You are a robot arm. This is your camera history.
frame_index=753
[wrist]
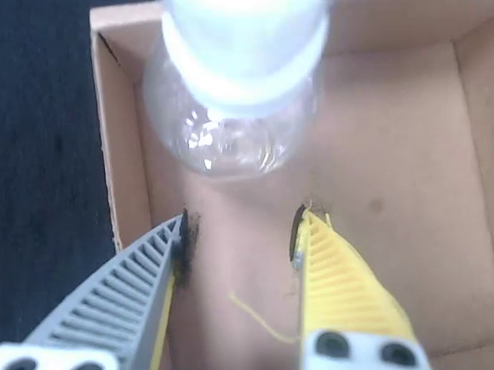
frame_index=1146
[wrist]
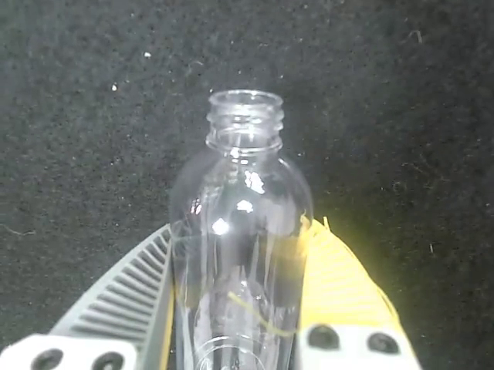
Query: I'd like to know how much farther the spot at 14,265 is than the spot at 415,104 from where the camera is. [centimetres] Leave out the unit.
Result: 2.8
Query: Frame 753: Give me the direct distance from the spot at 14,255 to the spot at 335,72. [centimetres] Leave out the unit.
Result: 17.9
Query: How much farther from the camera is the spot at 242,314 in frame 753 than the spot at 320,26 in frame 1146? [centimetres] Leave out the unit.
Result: 7.7
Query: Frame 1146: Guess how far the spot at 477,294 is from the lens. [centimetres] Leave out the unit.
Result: 13.5
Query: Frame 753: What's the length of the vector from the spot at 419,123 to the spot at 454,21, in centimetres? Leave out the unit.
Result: 4.8
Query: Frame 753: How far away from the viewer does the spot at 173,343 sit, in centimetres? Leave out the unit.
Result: 18.3
